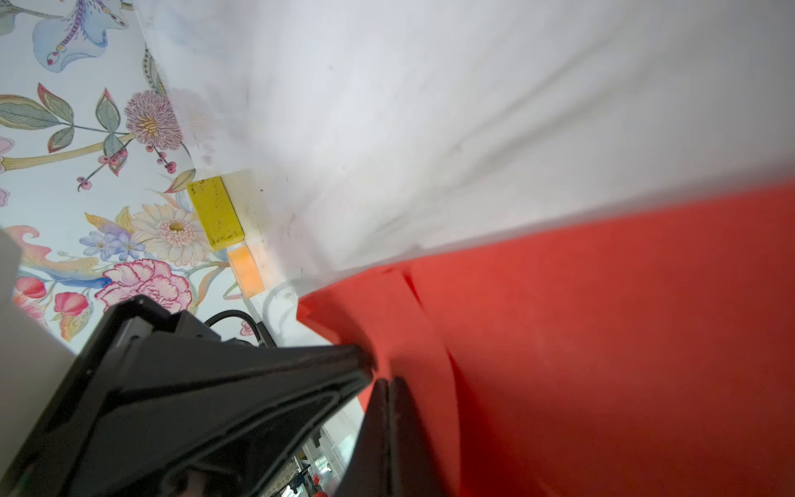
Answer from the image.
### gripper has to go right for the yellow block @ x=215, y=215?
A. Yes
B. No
B. No

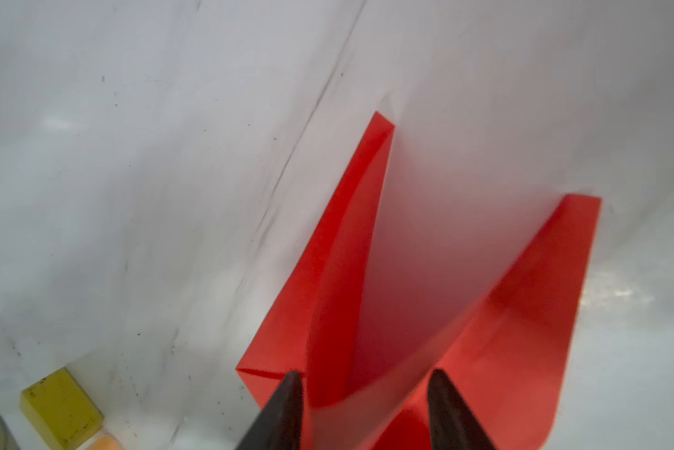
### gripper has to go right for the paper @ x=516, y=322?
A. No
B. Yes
B. Yes

